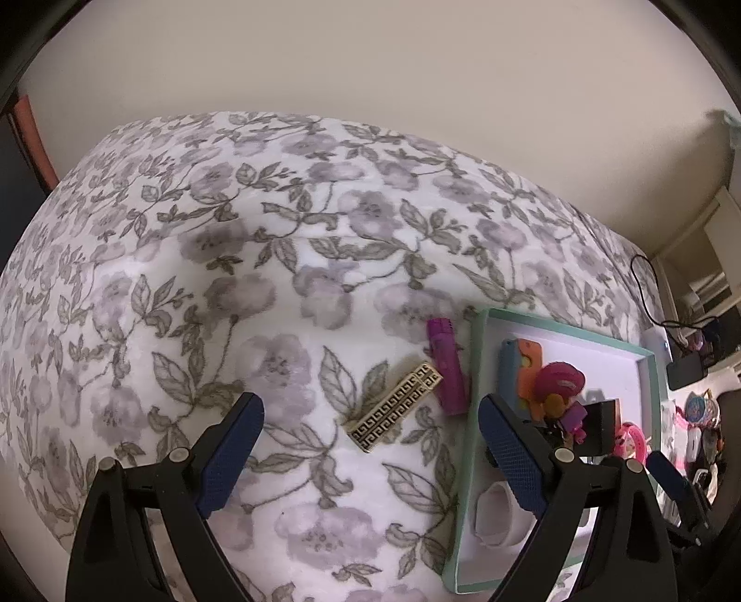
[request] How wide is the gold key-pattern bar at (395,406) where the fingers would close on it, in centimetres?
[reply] 2.1
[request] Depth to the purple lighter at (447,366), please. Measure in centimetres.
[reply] 21.7
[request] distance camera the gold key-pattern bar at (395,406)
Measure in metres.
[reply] 0.193
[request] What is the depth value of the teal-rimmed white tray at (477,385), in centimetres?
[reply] 19.4
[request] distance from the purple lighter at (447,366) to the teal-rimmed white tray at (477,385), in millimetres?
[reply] 31
